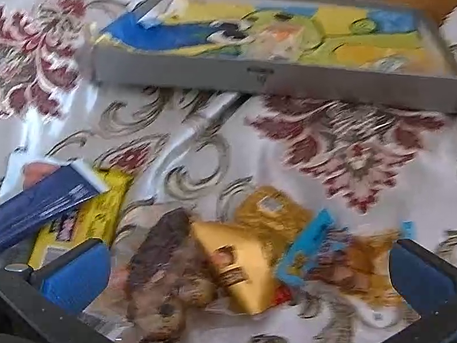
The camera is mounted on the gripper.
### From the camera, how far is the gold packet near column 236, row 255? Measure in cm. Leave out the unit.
23.8

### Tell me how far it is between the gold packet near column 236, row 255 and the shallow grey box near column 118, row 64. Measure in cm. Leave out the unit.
24.4

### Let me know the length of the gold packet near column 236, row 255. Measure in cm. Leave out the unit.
5.6

